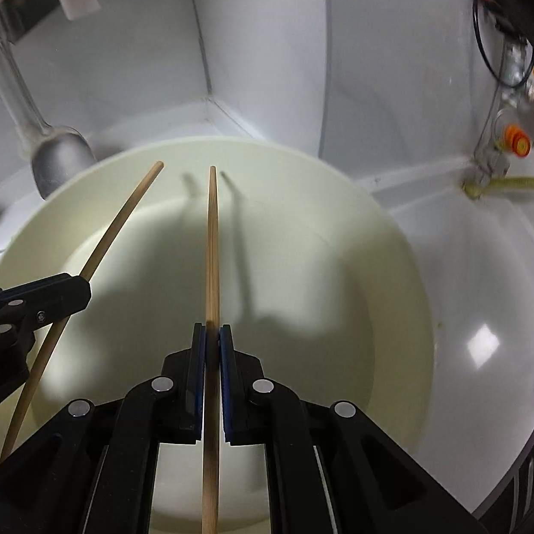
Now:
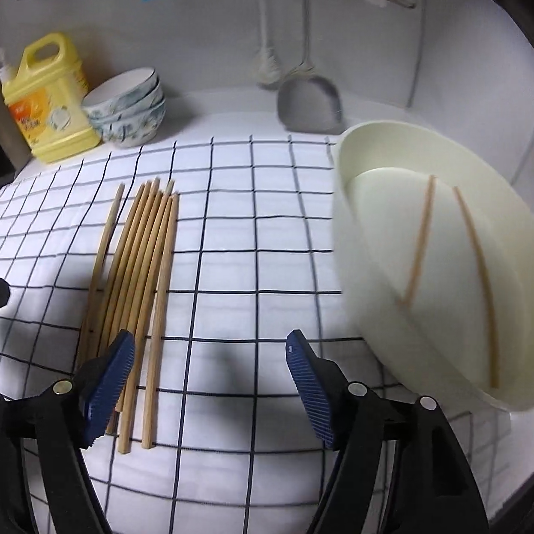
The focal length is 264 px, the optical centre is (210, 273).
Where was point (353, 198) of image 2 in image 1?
hidden
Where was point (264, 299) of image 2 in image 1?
hidden
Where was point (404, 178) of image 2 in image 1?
[132, 228]
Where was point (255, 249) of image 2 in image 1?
hidden
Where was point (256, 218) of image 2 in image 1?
hidden
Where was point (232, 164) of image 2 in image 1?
hidden
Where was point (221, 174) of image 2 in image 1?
out of view
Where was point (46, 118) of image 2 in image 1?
out of view
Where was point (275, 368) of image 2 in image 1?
hidden
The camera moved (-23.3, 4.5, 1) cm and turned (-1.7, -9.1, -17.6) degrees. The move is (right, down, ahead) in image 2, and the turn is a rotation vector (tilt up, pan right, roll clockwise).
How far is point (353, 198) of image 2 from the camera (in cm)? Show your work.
In image 1: hidden, so can't triangulate
Depth by eye ~ 21.0 cm
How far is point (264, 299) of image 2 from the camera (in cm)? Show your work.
In image 1: hidden, so can't triangulate
Depth by eye ~ 19.6 cm
